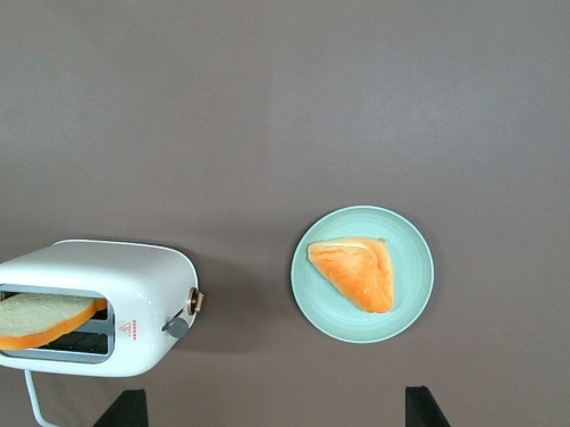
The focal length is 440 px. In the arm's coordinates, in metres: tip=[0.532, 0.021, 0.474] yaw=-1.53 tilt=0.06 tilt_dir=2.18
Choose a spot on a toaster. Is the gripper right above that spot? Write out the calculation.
Toaster: pixel (111, 283)
Spot straight below the gripper: (319, 218)
Offset right in the picture ~ -0.228 m
Offset up in the picture ~ -0.051 m
Picture right, in the arm's axes = (cos(yaw), sin(yaw)) = (cos(-1.53), sin(-1.53)) = (0.041, -0.999)
Picture up, in the arm's axes = (-sin(yaw), cos(yaw)) = (0.999, 0.041)
Move = offset right * picture right + offset up * picture up = -0.228 * (0.041, -0.999) + (-0.051) * (0.999, 0.041) = (-0.060, 0.226) m
Goal = tip + move = (0.532, 0.021) + (-0.060, 0.226) = (0.472, 0.247) m
Distance to move = sqrt((-0.060)**2 + 0.226**2) = 0.234 m
Lined up (within 0.02 m)? 0.234 >= 0.02, so no
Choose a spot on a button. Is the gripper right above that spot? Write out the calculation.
Button: pixel (176, 326)
Spot straight below the gripper: (319, 218)
Offset right in the picture ~ -0.165 m
Offset up in the picture ~ -0.107 m
Picture right, in the arm's axes = (cos(yaw), sin(yaw)) = (cos(-1.53), sin(-1.53)) = (0.041, -0.999)
Picture up, in the arm's axes = (-sin(yaw), cos(yaw)) = (0.999, 0.041)
Move = offset right * picture right + offset up * picture up = -0.165 * (0.041, -0.999) + (-0.107) * (0.999, 0.041) = (-0.114, 0.160) m
Goal = tip + move = (0.532, 0.021) + (-0.114, 0.160) = (0.418, 0.181) m
Distance to move = sqrt((-0.114)**2 + 0.160**2) = 0.196 m
Lined up (within 0.02 m)? 0.196 >= 0.02, so no
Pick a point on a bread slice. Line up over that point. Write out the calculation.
Bread slice: pixel (31, 318)
Spot straight below the gripper: (319, 218)
Offset right in the picture ~ -0.297 m
Offset up in the picture ~ -0.077 m
Picture right, in the arm's axes = (cos(yaw), sin(yaw)) = (cos(-1.53), sin(-1.53)) = (0.041, -0.999)
Picture up, in the arm's axes = (-sin(yaw), cos(yaw)) = (0.999, 0.041)
Move = offset right * picture right + offset up * picture up = -0.297 * (0.041, -0.999) + (-0.077) * (0.999, 0.041) = (-0.089, 0.294) m
Goal = tip + move = (0.532, 0.021) + (-0.089, 0.294) = (0.443, 0.315) m
Distance to move = sqrt((-0.089)**2 + 0.294**2) = 0.307 m
Already lined up (within 0.02 m)? 0.307 >= 0.02, so no
